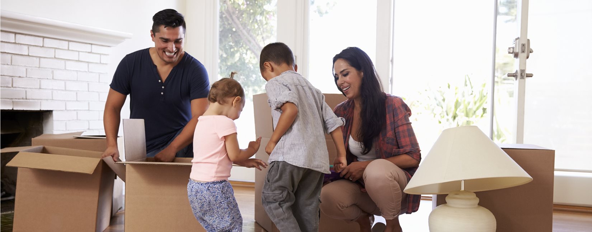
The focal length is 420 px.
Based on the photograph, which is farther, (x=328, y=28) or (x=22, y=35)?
(x=328, y=28)

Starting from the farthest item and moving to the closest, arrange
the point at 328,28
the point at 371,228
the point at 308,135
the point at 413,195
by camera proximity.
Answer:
1. the point at 328,28
2. the point at 371,228
3. the point at 413,195
4. the point at 308,135

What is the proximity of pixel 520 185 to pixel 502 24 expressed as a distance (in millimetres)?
1427

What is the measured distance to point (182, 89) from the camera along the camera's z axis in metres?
2.02

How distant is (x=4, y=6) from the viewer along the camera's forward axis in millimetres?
2385

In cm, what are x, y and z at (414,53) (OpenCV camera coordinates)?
(109, -57, 390)

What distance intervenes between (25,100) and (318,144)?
1981 millimetres

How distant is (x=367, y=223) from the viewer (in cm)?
196

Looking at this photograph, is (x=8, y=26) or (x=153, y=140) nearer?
(x=153, y=140)

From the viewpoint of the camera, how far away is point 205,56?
12.5 feet

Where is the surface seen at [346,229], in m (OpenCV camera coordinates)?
(0.25, 0.56, 2.10)

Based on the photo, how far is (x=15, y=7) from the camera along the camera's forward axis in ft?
8.00

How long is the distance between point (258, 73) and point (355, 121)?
188 cm

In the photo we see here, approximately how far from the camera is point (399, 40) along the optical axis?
12.3 feet

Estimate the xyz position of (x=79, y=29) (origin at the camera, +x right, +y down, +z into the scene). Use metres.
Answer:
(-1.39, -0.56, 2.73)

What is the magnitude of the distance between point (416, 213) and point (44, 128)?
8.14ft

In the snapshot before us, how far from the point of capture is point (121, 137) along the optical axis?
7.93ft

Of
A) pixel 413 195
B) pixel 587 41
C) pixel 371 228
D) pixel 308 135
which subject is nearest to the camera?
pixel 308 135

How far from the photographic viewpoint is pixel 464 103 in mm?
3916

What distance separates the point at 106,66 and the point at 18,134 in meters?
0.71

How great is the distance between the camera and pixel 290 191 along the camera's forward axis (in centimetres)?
154

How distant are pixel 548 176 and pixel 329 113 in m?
0.95
